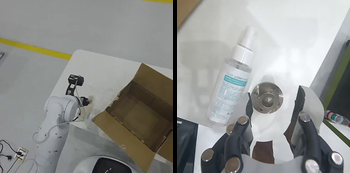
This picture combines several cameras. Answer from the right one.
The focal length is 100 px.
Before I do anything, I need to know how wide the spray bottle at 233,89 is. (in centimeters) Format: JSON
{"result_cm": 3.9}
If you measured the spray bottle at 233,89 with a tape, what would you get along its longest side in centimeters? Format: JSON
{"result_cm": 14.6}
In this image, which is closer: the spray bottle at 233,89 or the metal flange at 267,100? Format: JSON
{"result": "spray bottle"}
